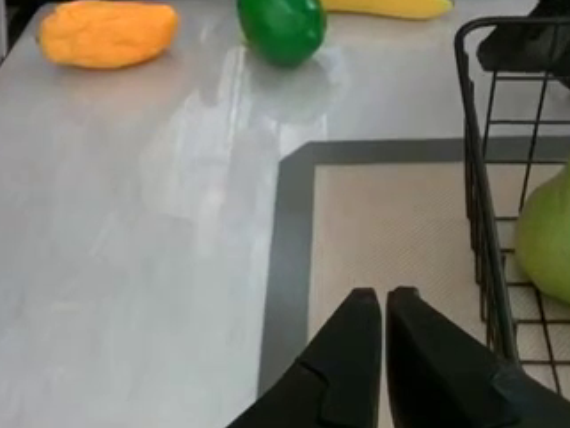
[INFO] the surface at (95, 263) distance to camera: 375 mm.
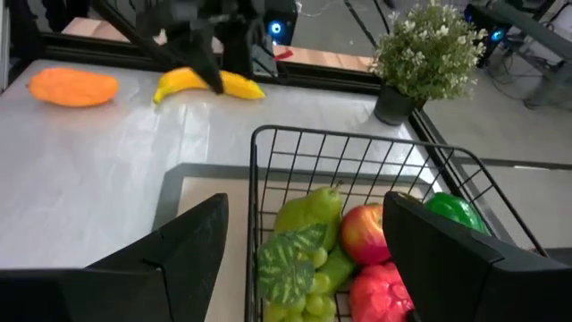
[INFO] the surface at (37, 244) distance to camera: 305 mm.
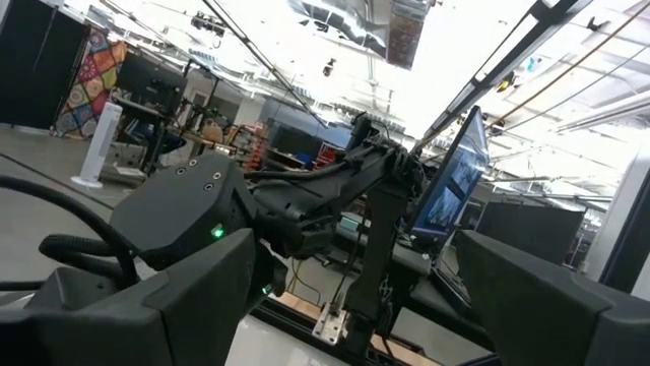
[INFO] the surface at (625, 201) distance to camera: 3218 mm.
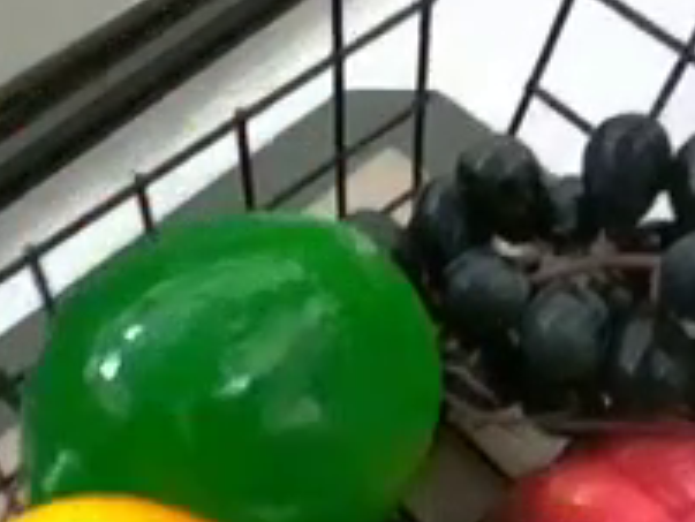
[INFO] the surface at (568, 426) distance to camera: 230 mm.
